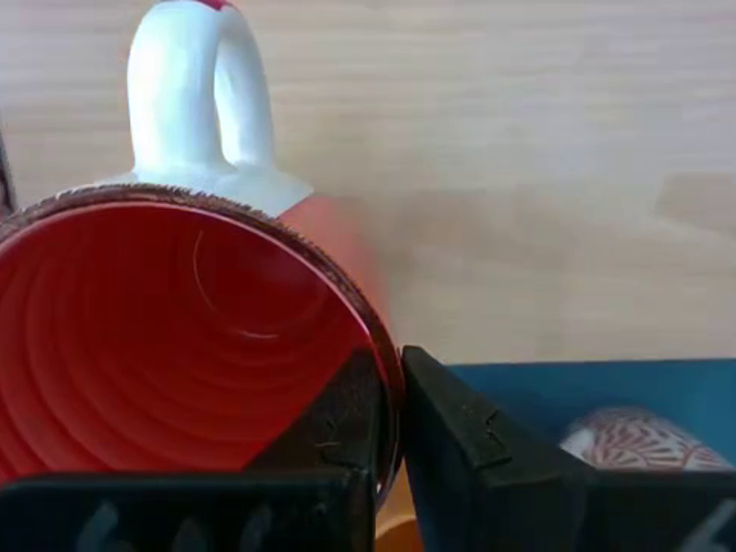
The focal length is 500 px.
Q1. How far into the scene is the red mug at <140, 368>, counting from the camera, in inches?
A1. About 4.8 in.

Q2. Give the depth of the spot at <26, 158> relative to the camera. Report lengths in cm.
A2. About 19.7 cm.

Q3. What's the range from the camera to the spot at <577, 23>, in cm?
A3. About 17.3 cm.

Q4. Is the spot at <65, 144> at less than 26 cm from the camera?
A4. Yes.

